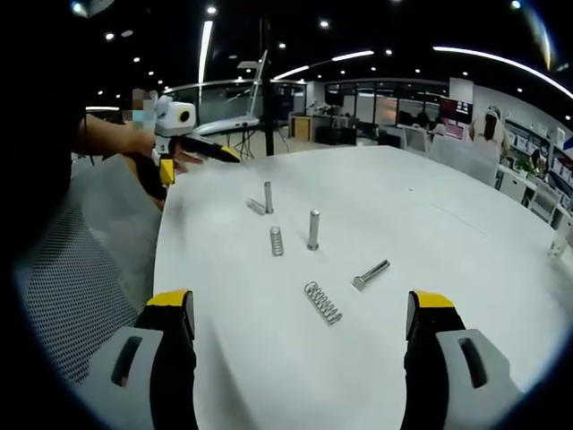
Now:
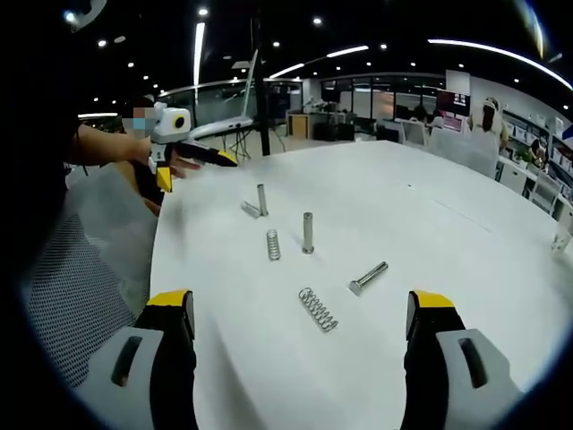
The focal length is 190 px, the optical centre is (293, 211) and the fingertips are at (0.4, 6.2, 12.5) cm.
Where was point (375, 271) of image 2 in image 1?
[378, 268]
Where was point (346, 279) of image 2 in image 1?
[349, 274]
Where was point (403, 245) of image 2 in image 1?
[403, 245]
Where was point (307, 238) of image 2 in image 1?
[312, 236]
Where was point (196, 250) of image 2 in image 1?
[197, 245]
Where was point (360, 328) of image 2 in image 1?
[363, 322]
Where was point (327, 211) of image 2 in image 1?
[330, 211]
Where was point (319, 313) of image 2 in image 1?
[324, 306]
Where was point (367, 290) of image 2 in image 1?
[370, 286]
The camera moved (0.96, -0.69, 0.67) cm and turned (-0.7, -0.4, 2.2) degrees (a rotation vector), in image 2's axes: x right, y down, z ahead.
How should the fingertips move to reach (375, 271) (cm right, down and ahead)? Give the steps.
Match in image 1: (378, 268)
Lens distortion: small
Without the rotation = (378, 268) rotated by (0.7, 0.4, -2.2) degrees = (381, 262)
Shift in y = 262 - 271 = -9 px, too small to triangulate
Depth by eye ≈ 20.7 cm
Right of the camera ≈ 10.0 cm
Down from the camera ≈ 7.3 cm
Offset = (right, down, depth) - fingertips = (10.0, 7.3, 20.7) - (0.4, 6.2, 12.5) = (9.6, 1.1, 8.2) cm
Between the fingers? no
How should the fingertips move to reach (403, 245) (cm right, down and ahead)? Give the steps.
Match in image 1: (403, 245)
Lens distortion: too large to triangulate
Depth by eye ≈ 25.2 cm
Right of the camera ≈ 16.7 cm
Down from the camera ≈ 5.1 cm
Offset = (right, down, depth) - fingertips = (16.7, 5.1, 25.2) - (0.4, 6.2, 12.5) = (16.3, -1.1, 12.7) cm
Between the fingers? no
